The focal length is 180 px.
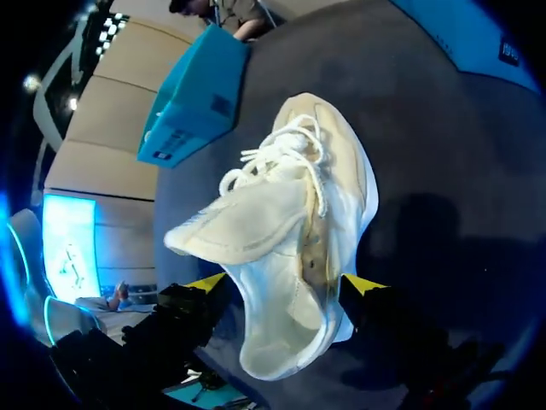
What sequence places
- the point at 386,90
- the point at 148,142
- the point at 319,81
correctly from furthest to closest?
the point at 148,142
the point at 319,81
the point at 386,90

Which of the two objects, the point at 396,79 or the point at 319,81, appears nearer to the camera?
the point at 396,79

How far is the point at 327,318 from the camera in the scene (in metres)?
0.104

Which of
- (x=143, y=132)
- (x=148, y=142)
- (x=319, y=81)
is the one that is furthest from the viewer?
(x=143, y=132)

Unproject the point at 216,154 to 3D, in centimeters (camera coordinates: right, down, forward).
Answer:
(-14.7, -11.9, 35.2)

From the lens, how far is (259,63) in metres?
0.308

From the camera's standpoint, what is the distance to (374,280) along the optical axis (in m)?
0.164

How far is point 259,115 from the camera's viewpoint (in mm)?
284

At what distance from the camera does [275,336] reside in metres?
0.128

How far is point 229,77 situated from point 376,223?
399 mm

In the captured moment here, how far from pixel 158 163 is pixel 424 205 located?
656 millimetres

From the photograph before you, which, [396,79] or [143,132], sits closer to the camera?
[396,79]

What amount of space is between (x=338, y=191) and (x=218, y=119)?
0.923 feet

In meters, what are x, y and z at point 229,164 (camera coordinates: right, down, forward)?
(-0.105, -0.086, 0.321)

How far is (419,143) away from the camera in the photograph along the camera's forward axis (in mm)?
143

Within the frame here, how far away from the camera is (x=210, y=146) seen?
0.373 meters

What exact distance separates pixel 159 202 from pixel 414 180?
784mm

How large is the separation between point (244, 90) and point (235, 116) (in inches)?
2.68

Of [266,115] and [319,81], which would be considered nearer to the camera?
[319,81]

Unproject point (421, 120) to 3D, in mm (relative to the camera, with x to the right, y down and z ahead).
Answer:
(152, -100, 140)

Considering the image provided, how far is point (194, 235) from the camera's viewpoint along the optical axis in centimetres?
6.8

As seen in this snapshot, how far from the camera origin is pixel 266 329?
0.431 feet

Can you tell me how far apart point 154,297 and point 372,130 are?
2.253 m
